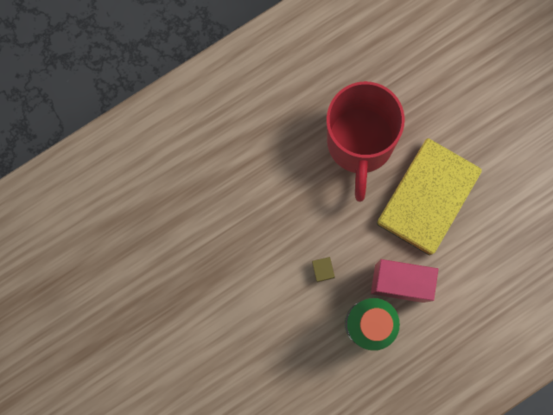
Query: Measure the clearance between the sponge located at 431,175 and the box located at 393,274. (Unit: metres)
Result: 0.020
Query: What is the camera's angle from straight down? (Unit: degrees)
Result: 8
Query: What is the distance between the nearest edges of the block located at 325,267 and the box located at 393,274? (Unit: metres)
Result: 0.042
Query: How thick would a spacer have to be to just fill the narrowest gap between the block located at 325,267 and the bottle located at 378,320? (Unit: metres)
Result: 0.036
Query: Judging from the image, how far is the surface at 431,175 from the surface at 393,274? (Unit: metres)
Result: 0.136
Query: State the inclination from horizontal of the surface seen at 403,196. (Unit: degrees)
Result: 0
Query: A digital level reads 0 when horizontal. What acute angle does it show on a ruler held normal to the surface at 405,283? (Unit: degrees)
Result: 90
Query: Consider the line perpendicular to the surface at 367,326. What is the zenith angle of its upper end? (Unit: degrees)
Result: 0
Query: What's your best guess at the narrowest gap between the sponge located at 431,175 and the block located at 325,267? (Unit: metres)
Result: 0.065
